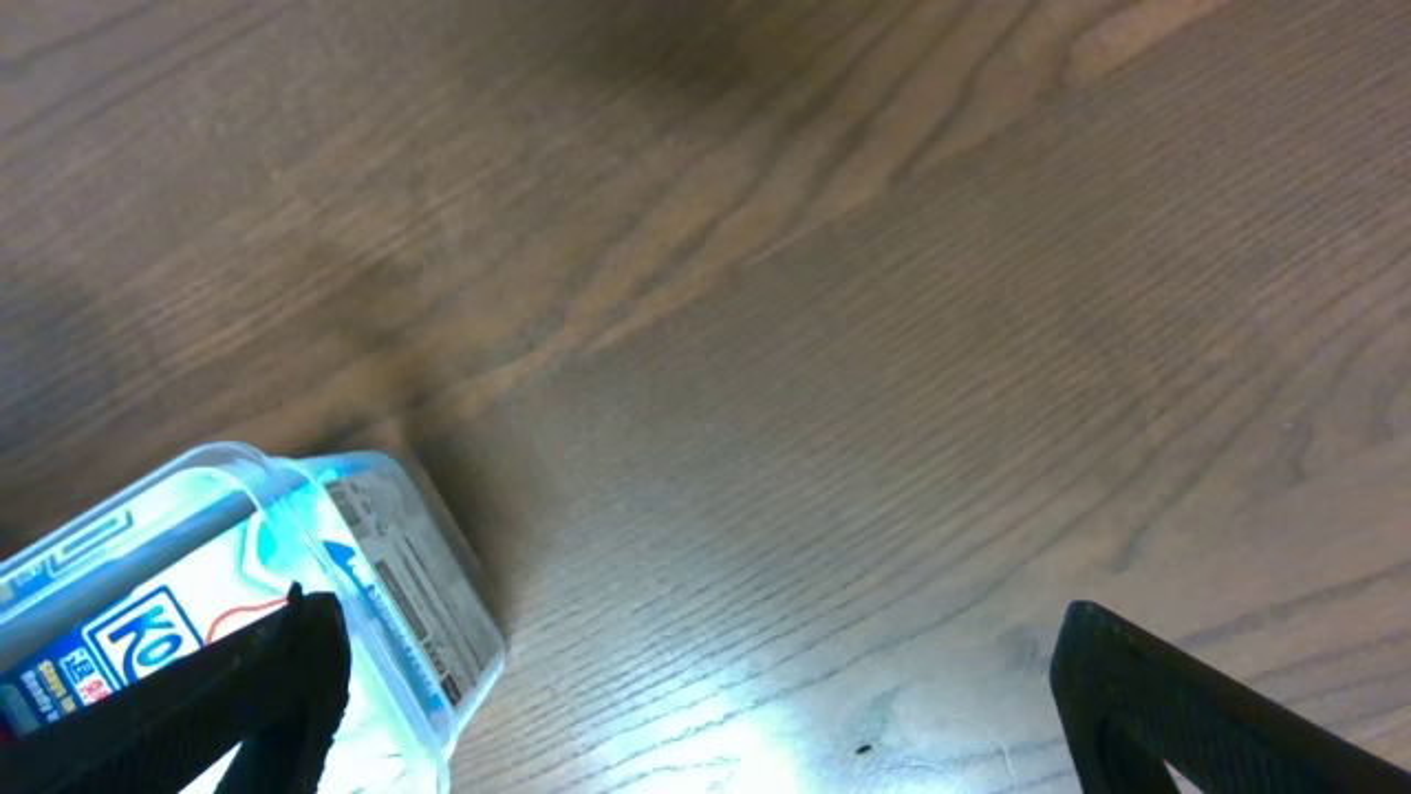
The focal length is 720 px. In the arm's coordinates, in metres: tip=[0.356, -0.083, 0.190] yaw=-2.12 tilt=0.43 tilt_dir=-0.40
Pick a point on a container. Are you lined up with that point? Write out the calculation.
Container: at (179, 561)
Going straight down, the gripper lands at: (733, 480)
Gap right in the image ≈ -0.217 m
Gap up in the image ≈ -0.032 m
Image right, in the arm's axes = (cos(yaw), sin(yaw)) = (cos(-2.12), sin(-2.12)) = (-0.522, -0.853)
Image up, in the arm's axes = (-sin(yaw), cos(yaw)) = (0.853, -0.522)
Move = gap right × image right + gap up × image up = -0.217 × (-0.522, -0.853) + (-0.032) × (0.853, -0.522) = (0.086, 0.202) m
New position = tip + move = (0.356, -0.083) + (0.086, 0.202) = (0.442, 0.119) m
Length of the move = √(0.086² + 0.202²) = 0.220 m
Lined up (within 0.02 m)? 0.220 ≥ 0.02, so no
